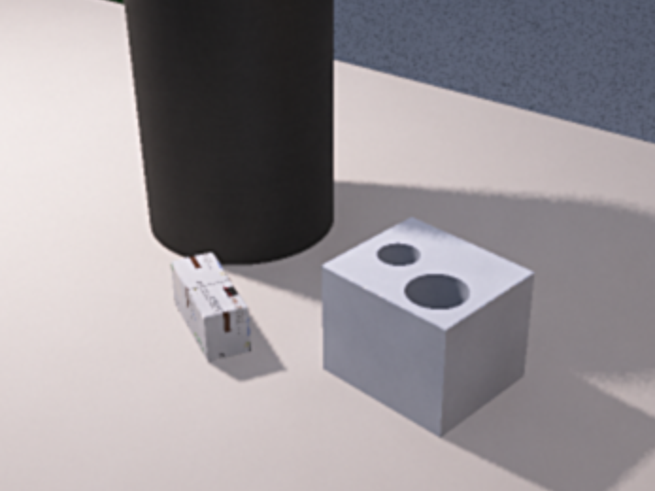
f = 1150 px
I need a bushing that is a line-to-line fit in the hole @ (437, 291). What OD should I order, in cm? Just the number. 3.6
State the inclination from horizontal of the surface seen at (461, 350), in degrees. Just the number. 90
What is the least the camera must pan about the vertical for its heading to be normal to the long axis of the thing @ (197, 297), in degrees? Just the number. 67
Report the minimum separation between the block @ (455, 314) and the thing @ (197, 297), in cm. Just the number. 4.7
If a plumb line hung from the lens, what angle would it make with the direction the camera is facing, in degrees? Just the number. 59
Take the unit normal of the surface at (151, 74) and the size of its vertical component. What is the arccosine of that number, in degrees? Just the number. 89
